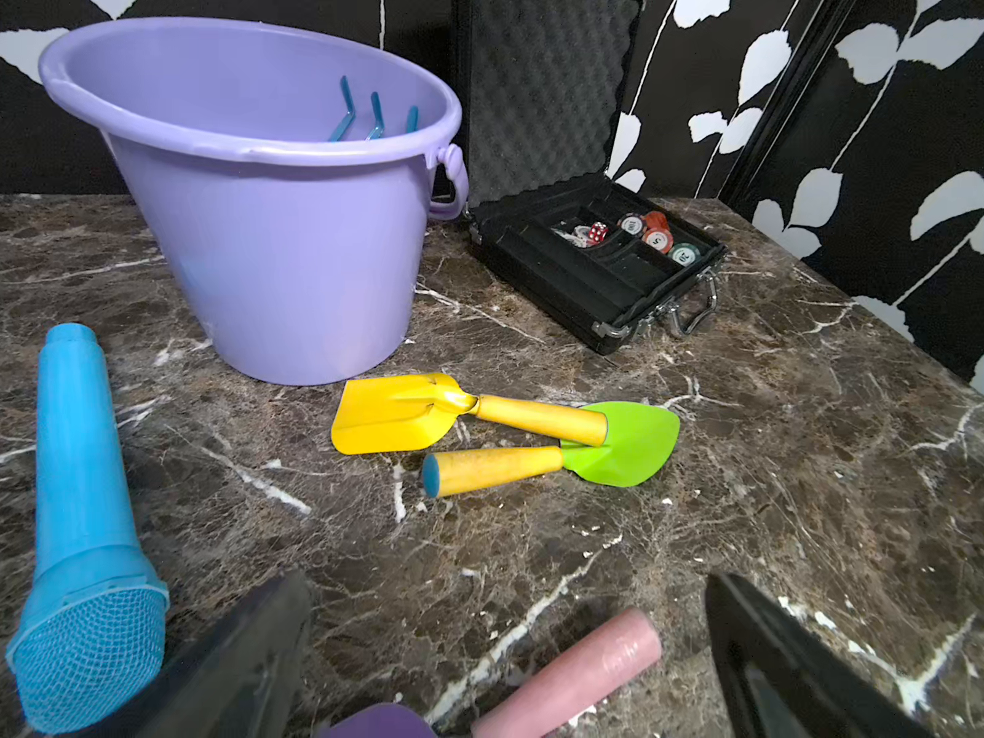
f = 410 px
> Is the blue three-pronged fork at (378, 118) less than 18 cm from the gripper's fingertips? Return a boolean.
false
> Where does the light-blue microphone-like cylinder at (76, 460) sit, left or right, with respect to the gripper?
left
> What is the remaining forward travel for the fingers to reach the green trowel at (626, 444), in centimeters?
approximately 19.9 cm
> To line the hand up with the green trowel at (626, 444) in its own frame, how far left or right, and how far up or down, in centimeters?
right: 9.7 cm, down: 11.5 cm
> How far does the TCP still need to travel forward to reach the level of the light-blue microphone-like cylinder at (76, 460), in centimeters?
approximately 9.2 cm
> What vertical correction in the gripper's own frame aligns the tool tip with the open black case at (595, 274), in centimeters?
down: 4.6 cm
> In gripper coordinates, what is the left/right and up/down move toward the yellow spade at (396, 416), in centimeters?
left: 7.4 cm, down: 7.4 cm
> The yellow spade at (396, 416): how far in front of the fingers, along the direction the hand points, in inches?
approximately 6.9 in
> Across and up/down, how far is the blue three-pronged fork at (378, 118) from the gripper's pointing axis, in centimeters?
left: 10.0 cm, up: 9.9 cm
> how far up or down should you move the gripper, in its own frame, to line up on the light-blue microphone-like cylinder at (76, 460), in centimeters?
down: 4.1 cm
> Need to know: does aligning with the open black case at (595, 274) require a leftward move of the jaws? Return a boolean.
false
